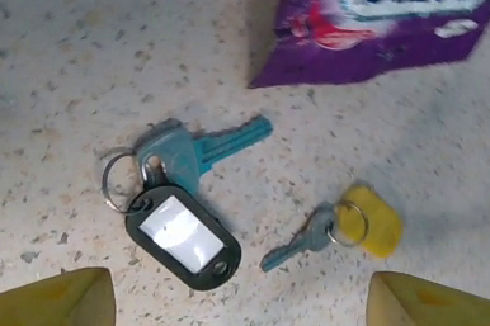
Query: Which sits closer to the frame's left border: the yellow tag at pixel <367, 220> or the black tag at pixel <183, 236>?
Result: The black tag.
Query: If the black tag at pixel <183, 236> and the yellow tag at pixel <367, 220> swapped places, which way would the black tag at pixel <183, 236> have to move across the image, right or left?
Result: Right.
